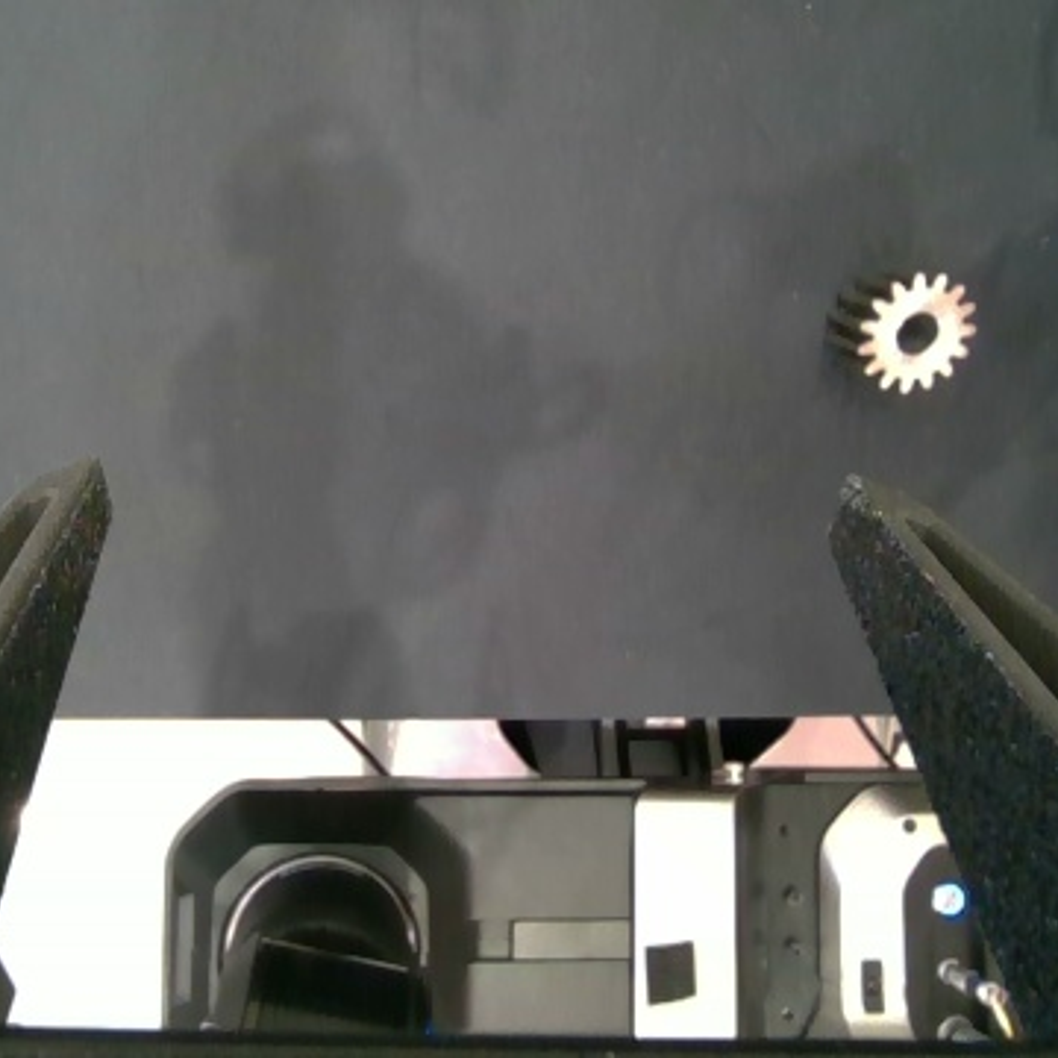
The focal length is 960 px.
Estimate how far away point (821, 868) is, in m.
0.509
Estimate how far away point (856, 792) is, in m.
0.512
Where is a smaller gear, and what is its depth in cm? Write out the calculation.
Position in the image: (903, 327)
Edges: (902, 277), (902, 392)
Size in the image = 392 - 277 = 115 px
Real size: about 4.1 cm
Distance from the camera = focal length * real size / size in the image = 960 * 4.1 / 115 = 34.2 cm
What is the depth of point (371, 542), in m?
0.382
